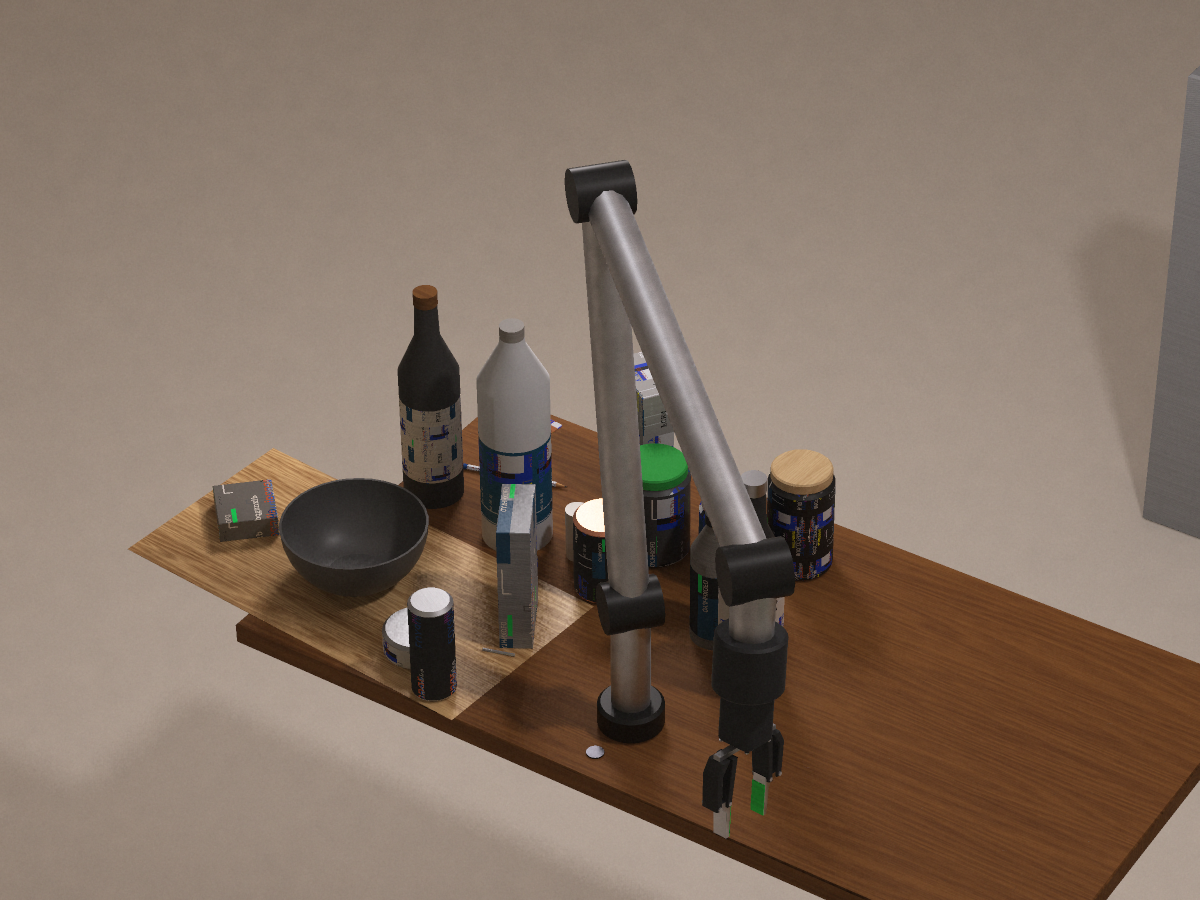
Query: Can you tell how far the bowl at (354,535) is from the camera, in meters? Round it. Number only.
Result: 4.4
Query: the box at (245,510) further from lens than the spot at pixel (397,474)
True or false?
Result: False
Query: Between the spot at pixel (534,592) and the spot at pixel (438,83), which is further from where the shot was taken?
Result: spot at pixel (438,83)
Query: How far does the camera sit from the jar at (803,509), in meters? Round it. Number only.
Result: 4.3
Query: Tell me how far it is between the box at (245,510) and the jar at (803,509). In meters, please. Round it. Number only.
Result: 0.7
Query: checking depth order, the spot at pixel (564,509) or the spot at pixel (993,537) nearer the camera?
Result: spot at pixel (564,509)
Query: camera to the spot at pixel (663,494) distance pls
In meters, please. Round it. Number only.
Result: 4.3
